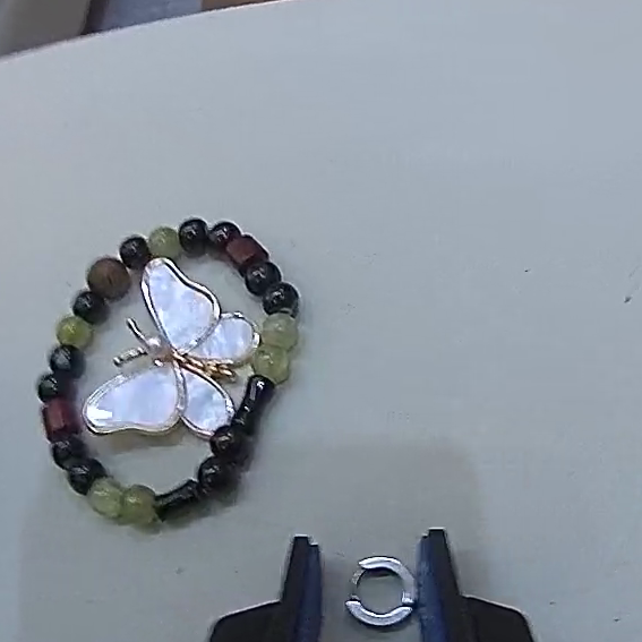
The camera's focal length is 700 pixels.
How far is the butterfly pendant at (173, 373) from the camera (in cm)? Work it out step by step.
Real size ≈ 3.5 cm
Endpoints: (147, 433), (210, 292)
Size in pixels = √((210 - 147)² + (433 - 292)²) = 154 px
Depth = focal length · real size / size in pixels = 700 · 3.5 / 154 = 15.9 cm
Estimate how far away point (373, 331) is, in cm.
15.1
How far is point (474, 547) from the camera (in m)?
0.131
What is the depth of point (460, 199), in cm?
16.4
